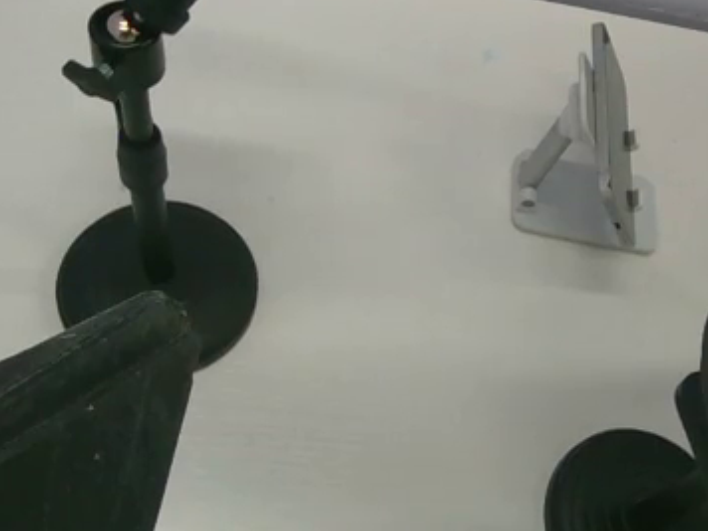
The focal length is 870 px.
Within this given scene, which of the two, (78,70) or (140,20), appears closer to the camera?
(140,20)

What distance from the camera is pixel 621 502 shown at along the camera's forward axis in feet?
1.62

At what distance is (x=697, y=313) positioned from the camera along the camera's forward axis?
583 mm

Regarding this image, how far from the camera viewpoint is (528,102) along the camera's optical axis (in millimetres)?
651

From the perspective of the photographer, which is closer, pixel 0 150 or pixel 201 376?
pixel 201 376

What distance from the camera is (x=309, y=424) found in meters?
0.51

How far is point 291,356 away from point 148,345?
1.282 feet

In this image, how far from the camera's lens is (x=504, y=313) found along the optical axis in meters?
0.56

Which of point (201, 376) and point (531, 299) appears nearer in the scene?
point (201, 376)

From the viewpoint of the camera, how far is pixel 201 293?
1.700 feet

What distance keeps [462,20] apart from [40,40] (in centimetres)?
31.1

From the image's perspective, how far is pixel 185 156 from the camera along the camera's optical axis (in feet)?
1.90

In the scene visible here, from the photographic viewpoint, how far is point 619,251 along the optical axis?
597 mm

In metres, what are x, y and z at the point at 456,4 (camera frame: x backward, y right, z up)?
(-0.690, 0.084, 0.213)

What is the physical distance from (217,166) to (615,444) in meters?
0.31

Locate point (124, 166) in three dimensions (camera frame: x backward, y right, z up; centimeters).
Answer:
(-40.4, -10.2, 4.5)

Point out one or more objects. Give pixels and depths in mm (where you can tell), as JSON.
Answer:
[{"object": "white folding stand", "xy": [585, 162]}, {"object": "round-based stand", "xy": [156, 273], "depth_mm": 510}]

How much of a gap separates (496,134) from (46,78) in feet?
1.02
